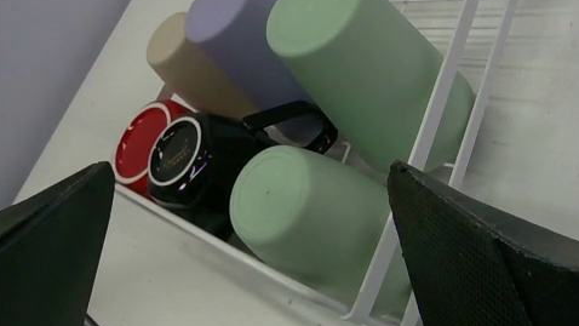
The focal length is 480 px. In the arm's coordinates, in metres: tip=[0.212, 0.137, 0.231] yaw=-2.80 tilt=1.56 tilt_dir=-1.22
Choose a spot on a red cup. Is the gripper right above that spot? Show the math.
Red cup: at (137, 142)
Where the gripper would land: (484, 305)
Gap right in the image ≈ -0.192 m
Gap up in the image ≈ 0.130 m
Image right, in the arm's axes = (cos(yaw), sin(yaw)) = (cos(-2.80), sin(-2.80)) = (-0.942, -0.335)
Image up, in the arm's axes = (-sin(yaw), cos(yaw)) = (0.335, -0.942)
Move = gap right × image right + gap up × image up = -0.192 × (-0.942, -0.335) + 0.130 × (0.335, -0.942) = (0.224, -0.058) m
New position = tip + move = (0.212, 0.137) + (0.224, -0.058) = (0.436, 0.079) m
Length of the move = √(0.224² + (-0.058)²) = 0.231 m
Lined up (within 0.02 m)? 0.231 ≥ 0.02, so no
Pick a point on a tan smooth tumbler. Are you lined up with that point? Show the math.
Tan smooth tumbler: at (179, 63)
Where the gripper would land: (484, 305)
Gap right in the image ≈ -0.137 m
Gap up in the image ≈ 0.174 m
Image right, in the arm's axes = (cos(yaw), sin(yaw)) = (cos(-2.80), sin(-2.80)) = (-0.942, -0.335)
Image up, in the arm's axes = (-sin(yaw), cos(yaw)) = (0.335, -0.942)
Move = gap right × image right + gap up × image up = -0.137 × (-0.942, -0.335) + 0.174 × (0.335, -0.942) = (0.187, -0.118) m
New position = tip + move = (0.212, 0.137) + (0.187, -0.118) = (0.399, 0.019) m
Length of the move = √(0.187² + (-0.118)²) = 0.221 m
Lined up (within 0.02 m)? 0.221 ≥ 0.02, so no
